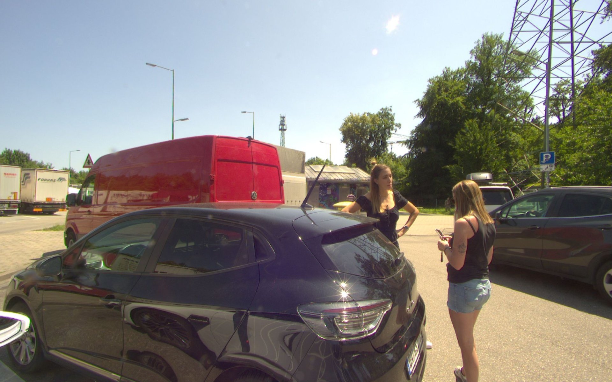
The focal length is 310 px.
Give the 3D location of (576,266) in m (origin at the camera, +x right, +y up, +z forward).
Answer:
(4.03, -1.00, 4.67)

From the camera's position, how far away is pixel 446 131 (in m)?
51.8

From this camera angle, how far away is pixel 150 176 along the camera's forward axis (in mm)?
5907

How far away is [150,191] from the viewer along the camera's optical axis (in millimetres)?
5849

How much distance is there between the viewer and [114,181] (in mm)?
6778

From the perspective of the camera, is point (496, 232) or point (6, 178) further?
point (6, 178)

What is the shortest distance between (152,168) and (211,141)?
1.69 meters

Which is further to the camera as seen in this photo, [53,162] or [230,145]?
[53,162]

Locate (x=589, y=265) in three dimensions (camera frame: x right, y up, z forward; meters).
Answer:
(4.06, -0.94, 4.49)

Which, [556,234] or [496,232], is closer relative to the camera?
[496,232]

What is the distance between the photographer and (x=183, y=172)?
5.30 m

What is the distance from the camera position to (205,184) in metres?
4.93

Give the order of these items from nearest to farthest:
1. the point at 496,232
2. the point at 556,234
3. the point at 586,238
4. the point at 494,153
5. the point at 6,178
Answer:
the point at 496,232 < the point at 586,238 < the point at 556,234 < the point at 6,178 < the point at 494,153

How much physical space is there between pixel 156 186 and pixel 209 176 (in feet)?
4.82

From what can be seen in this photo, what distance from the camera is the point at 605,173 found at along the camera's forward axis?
13.2m

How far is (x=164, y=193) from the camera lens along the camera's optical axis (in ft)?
18.2

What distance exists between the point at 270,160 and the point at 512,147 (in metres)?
53.8

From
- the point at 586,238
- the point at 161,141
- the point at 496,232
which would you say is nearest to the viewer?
the point at 496,232

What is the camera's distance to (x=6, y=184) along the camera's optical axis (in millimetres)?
24777

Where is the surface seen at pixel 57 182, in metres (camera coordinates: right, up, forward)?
(-22.59, 1.24, 28.36)

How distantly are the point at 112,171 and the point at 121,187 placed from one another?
2.22 feet

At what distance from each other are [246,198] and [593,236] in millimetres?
5249

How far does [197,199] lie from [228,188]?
0.51 m
